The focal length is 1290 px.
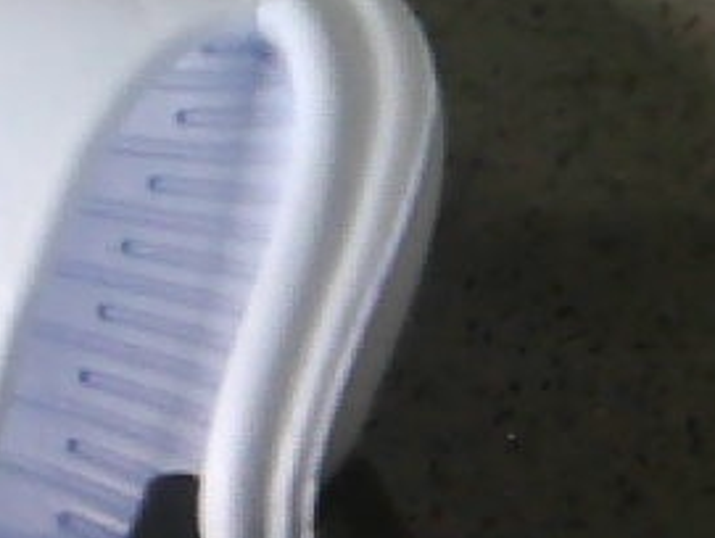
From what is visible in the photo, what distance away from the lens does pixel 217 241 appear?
131 mm

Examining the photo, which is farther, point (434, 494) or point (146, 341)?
point (434, 494)

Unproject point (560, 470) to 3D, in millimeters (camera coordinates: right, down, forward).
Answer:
(28, 28, 182)

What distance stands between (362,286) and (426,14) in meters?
0.129

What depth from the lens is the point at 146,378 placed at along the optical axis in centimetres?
13.3

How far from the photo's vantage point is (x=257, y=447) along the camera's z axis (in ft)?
0.328

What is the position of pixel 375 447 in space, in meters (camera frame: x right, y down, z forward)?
(0.003, 0.028, 0.205)

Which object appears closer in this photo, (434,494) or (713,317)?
(713,317)

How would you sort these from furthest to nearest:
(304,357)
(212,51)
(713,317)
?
1. (713,317)
2. (212,51)
3. (304,357)

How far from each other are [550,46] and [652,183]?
0.107 ft

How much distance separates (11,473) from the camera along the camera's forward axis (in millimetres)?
133

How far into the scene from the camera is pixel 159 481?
0.358 ft

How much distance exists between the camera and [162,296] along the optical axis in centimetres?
13.3

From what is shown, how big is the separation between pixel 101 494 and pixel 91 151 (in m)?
0.036

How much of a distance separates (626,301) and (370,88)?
0.078 metres

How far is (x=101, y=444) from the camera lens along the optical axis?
133 millimetres

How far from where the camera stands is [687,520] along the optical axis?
6.61 inches

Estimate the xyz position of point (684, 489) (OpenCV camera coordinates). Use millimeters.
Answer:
(41, 28, 169)

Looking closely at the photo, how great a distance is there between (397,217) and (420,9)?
12.5 cm

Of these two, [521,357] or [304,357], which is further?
[521,357]

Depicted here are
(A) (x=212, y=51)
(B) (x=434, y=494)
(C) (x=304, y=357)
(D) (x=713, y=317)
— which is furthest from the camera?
(B) (x=434, y=494)

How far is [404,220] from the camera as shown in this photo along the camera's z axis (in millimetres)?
111

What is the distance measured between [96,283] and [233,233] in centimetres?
1.6
